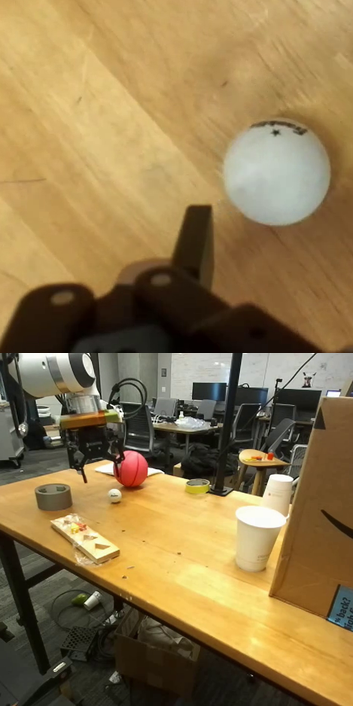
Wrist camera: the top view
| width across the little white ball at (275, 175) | 39 millimetres. |
